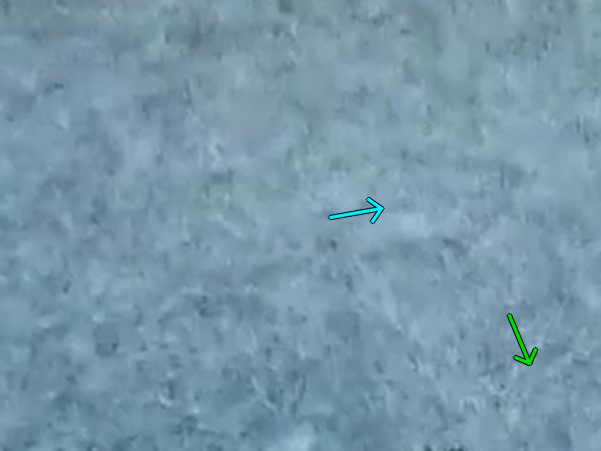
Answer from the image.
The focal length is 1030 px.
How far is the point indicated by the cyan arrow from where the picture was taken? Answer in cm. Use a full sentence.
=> The distance between the lens and the point indicated by the cyan arrow is 19.8 cm.
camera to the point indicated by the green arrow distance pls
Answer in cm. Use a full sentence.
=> From the lens, the point indicated by the green arrow is about 17.9 cm away.
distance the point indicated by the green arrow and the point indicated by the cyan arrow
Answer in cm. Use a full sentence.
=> The straight-line distance between the point indicated by the green arrow and the point indicated by the cyan arrow is 4.2 cm.
